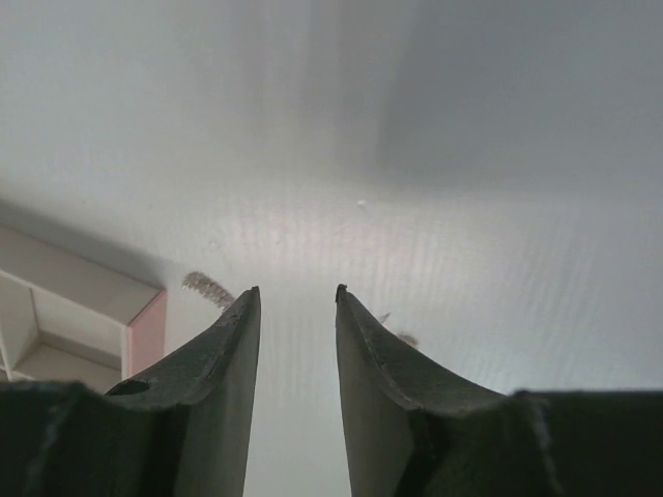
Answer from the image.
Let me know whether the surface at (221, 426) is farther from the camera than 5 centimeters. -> yes
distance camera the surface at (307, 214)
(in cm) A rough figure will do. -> 18 centimeters
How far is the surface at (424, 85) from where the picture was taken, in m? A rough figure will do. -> 0.14 meters
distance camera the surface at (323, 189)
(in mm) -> 171 millimeters
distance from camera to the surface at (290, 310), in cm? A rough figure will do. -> 21 centimeters
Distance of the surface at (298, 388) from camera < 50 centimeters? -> yes
